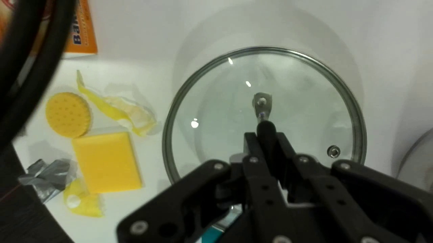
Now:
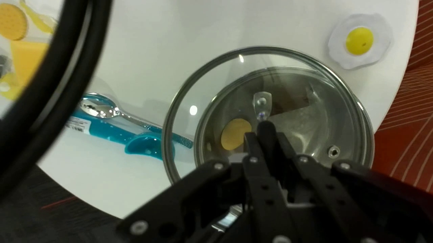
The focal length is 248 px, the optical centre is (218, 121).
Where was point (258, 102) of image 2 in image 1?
moved
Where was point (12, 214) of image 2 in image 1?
out of view
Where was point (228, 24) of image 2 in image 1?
[393, 48]
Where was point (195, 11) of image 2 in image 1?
[334, 42]
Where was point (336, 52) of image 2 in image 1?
out of view
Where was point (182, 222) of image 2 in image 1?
on the gripper
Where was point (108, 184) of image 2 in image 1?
out of view
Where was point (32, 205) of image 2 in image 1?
out of view
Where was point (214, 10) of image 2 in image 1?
[367, 32]
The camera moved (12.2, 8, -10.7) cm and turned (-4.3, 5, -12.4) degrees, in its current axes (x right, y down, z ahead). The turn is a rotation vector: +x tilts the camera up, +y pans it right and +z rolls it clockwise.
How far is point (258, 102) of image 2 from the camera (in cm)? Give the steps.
In image 1: it moved, so can't triangulate
Depth by eye ≈ 18.4 cm
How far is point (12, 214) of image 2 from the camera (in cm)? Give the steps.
In image 1: out of view, so can't triangulate
Depth by eye ≈ 141.3 cm
